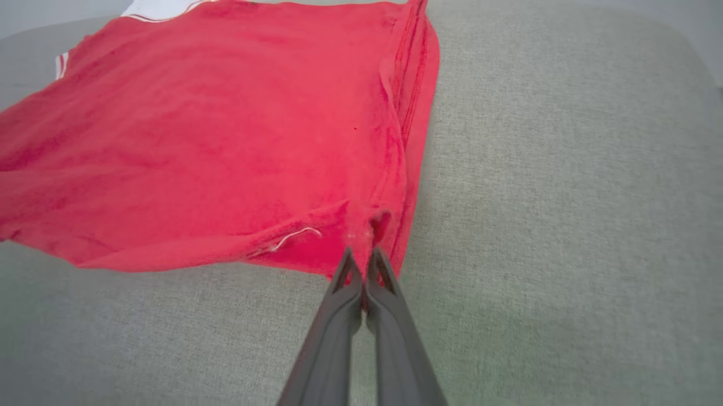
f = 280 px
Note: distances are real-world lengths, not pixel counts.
Measure the spot at pixel (56, 221) to the spot at pixel (108, 375), straight line.
Answer: 12.9 centimetres
Which one is closer to the lens, the spot at pixel (286, 298) or the spot at pixel (160, 118), in this image?
Answer: the spot at pixel (286, 298)
In this picture, how far from the camera is the spot at pixel (646, 180)?
Answer: 18.5 centimetres
